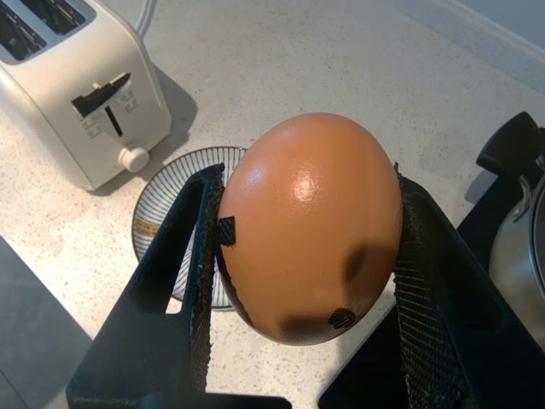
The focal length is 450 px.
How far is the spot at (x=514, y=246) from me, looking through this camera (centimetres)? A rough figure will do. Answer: The depth is 38 centimetres.
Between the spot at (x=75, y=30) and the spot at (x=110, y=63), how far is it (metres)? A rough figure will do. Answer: They're about 0.05 metres apart.
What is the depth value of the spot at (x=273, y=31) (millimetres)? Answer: The depth is 628 millimetres.
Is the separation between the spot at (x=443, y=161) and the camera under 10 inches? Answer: Nope
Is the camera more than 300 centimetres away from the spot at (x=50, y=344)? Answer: Nope
